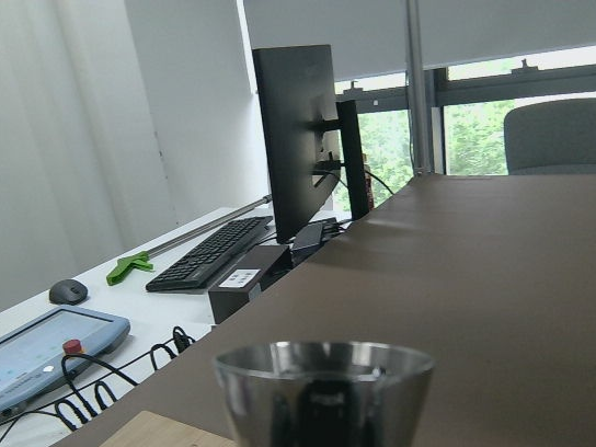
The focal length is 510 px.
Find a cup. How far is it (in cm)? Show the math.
Pixel: (322, 415)
Opposite edges: (235, 433), (412, 433)
Apparent span = 412 - 235 = 177 px
Real span ≈ 4.5 cm
Distance = focal length * real span / apparent span = 510 * 4.5 / 177 = 13.0 cm
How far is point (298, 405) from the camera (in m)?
0.118
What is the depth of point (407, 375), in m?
0.123
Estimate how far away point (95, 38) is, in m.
2.174
